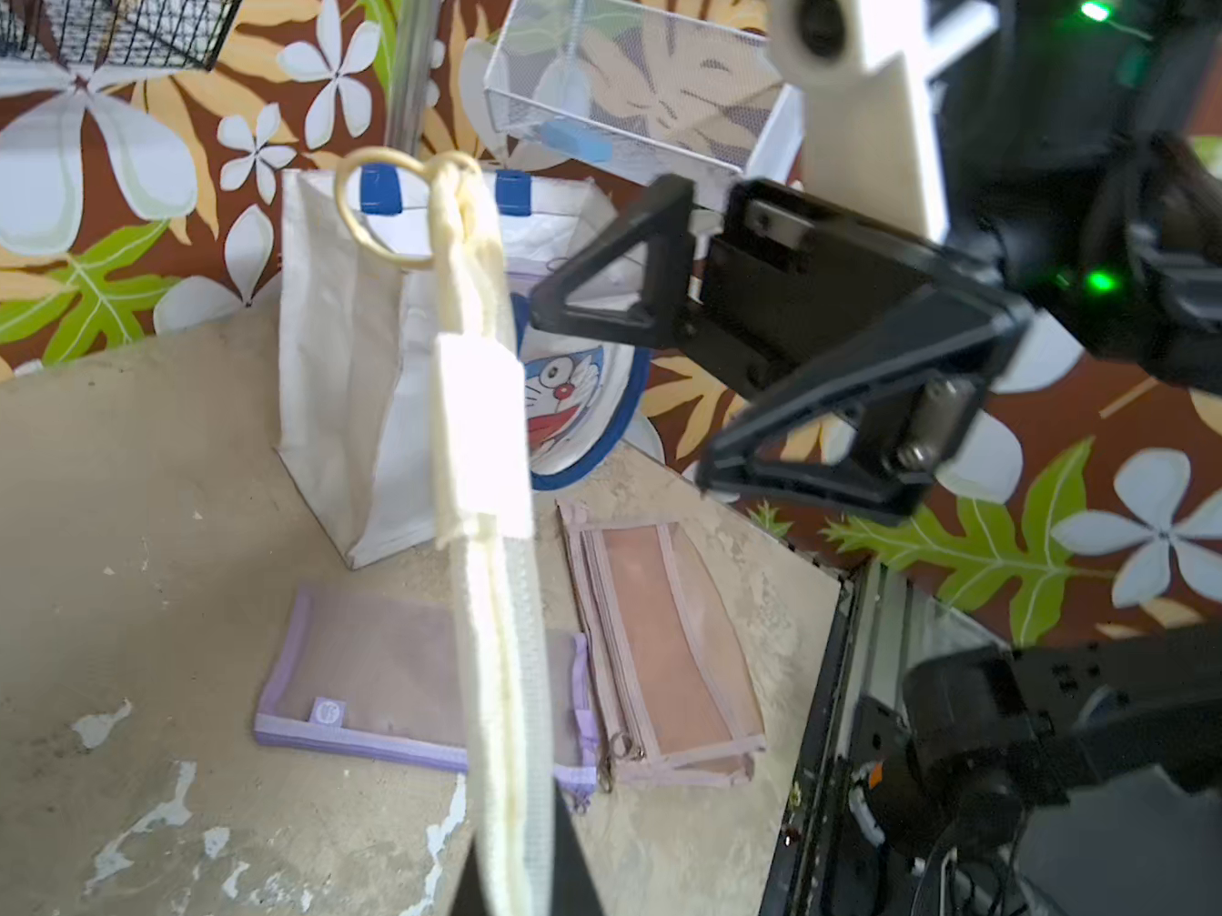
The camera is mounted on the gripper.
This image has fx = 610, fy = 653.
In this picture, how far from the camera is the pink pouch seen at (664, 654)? 49.0 centimetres
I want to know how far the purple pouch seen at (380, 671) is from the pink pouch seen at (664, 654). 22.2 centimetres
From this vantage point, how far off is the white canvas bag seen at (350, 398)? 46.7 centimetres
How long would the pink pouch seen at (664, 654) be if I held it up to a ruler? 20.9 centimetres
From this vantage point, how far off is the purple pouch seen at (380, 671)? 43.1 centimetres
